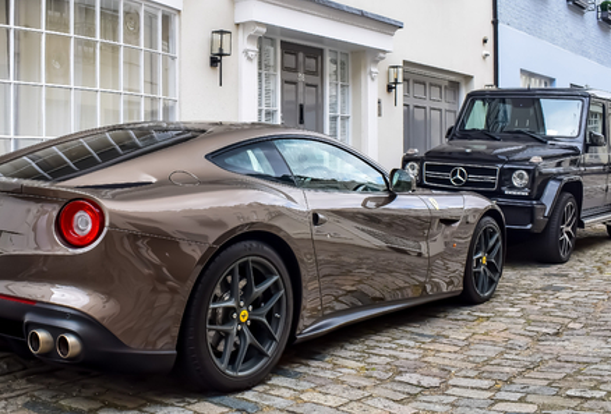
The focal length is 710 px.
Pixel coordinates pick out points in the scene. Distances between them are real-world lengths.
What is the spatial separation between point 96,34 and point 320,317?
12.0 ft

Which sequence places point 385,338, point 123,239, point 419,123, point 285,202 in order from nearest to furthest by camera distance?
point 123,239
point 285,202
point 385,338
point 419,123

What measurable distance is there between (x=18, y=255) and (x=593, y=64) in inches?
700

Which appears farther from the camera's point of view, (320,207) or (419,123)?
(419,123)

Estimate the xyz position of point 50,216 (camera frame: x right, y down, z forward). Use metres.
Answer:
(-1.08, 0.04, 2.97)

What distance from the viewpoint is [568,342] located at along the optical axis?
4.63 metres

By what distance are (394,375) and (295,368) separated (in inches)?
21.0

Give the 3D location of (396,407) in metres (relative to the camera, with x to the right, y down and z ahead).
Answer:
(0.42, 0.93, 3.40)

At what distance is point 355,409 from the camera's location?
3.36m

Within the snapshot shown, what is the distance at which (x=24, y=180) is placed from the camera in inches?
124

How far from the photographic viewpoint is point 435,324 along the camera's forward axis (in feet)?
16.7

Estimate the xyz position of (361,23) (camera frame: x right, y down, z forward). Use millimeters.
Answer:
(743, -2428, 9382)

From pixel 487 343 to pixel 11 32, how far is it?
14.1ft

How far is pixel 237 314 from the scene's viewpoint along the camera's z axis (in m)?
3.45

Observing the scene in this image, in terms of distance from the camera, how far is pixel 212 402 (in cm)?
338

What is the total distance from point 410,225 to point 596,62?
620 inches

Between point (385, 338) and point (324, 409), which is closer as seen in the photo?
point (324, 409)

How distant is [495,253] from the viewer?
19.3 feet

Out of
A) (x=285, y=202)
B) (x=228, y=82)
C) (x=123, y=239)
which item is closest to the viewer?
(x=123, y=239)

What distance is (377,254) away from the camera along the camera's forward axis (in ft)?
14.3

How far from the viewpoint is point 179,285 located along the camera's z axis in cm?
313

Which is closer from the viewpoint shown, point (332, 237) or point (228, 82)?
point (332, 237)

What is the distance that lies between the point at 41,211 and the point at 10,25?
321 centimetres
